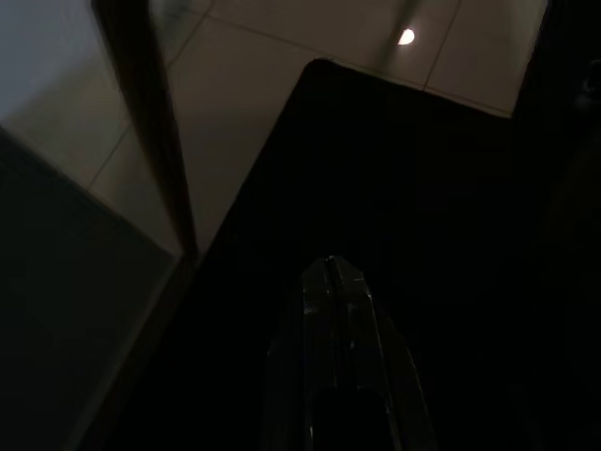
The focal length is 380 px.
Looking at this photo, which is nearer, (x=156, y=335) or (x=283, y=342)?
(x=283, y=342)

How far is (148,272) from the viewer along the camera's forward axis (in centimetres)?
59.4

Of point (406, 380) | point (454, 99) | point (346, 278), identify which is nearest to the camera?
point (406, 380)

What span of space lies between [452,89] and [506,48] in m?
0.179

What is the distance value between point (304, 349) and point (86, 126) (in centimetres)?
95.7

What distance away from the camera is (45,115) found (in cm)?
86.6

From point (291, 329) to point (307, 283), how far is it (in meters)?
0.014

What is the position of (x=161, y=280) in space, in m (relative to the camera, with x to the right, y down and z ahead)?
(-0.238, 0.096, 0.649)

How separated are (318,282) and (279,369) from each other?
24 millimetres

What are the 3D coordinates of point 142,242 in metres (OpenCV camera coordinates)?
(-0.229, 0.026, 0.545)

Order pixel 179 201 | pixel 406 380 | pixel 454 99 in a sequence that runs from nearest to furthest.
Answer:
pixel 406 380
pixel 179 201
pixel 454 99

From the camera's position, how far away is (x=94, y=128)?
85.3 centimetres

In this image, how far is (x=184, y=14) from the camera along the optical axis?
93.7cm

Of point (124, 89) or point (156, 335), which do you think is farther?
point (156, 335)

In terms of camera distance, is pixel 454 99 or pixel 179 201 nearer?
pixel 179 201

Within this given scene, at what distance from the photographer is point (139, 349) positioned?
0.645m

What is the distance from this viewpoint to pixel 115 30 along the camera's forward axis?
30.7 cm

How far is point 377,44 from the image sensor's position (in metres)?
0.877

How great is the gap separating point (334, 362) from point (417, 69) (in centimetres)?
90.8

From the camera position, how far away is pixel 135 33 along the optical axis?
0.313 m

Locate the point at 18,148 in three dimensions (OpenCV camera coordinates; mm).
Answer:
(-235, -64, 310)

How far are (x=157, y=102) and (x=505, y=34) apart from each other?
2.830ft

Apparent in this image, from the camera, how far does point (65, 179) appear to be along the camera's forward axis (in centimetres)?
36.8
